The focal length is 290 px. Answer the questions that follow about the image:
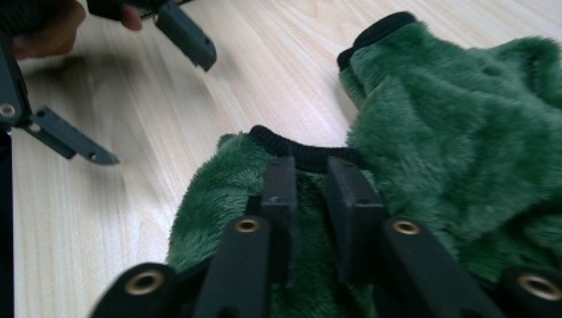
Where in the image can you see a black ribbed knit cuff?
(305,155)

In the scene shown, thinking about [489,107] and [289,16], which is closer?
[489,107]

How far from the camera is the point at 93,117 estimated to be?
20.1 cm

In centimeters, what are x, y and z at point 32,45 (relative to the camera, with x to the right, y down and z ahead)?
(-14.9, -6.8, 17.2)

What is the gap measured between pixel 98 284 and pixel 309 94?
15.8 centimetres

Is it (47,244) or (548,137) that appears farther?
(47,244)

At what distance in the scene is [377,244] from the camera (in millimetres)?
71

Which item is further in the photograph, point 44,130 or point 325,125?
point 325,125

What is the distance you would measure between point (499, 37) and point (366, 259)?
21.1cm

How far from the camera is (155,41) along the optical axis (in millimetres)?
237

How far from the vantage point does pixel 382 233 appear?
0.065 metres

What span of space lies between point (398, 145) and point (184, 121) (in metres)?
0.133

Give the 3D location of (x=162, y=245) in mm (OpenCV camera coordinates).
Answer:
(-61, 45, 148)

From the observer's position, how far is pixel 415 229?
6.5cm

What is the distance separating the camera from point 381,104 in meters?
0.129

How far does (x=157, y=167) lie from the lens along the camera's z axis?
0.173 m

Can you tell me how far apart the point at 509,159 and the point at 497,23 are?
0.157 metres

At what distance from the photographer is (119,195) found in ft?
0.547
